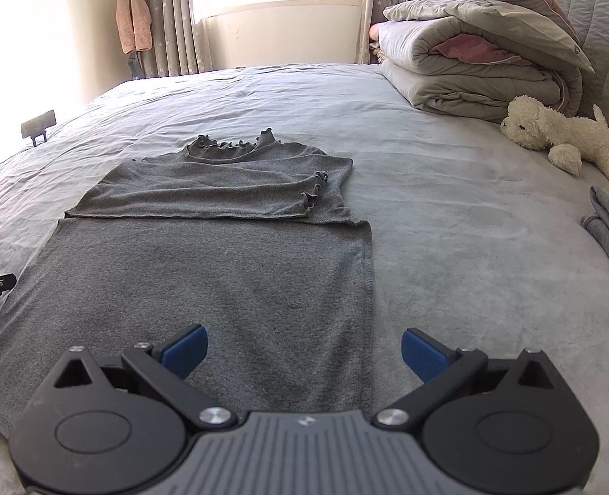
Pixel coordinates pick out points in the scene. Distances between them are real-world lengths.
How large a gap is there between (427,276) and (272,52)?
2504 millimetres

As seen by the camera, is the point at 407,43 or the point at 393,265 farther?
the point at 407,43

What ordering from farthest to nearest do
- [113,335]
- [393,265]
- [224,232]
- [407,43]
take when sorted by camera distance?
[407,43]
[224,232]
[393,265]
[113,335]

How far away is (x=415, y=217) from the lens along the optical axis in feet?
0.96

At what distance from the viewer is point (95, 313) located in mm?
200

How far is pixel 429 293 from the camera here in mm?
213

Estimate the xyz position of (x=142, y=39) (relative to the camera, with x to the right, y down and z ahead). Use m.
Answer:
(-1.288, -1.668, 1.730)

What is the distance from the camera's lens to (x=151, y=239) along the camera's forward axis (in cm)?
27.1

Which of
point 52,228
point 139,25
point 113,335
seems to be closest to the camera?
point 113,335

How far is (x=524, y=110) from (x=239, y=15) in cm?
238.4

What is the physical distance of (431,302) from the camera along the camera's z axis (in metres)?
0.21

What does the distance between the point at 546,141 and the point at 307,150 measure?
470mm

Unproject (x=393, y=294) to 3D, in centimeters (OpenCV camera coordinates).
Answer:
(6.6, 3.4, 21.4)

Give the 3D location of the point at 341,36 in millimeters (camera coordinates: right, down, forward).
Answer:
(285, -1654, 1942)

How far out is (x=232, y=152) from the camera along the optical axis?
1.377 feet

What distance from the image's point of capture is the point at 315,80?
2.966ft

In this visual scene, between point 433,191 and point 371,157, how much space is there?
4.24 inches

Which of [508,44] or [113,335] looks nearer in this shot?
[113,335]

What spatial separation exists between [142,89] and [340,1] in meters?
1.65

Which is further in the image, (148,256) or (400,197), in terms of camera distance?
(400,197)

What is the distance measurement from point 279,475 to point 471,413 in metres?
0.04

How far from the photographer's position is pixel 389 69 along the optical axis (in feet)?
2.75

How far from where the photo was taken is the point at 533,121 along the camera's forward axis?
1.365 feet
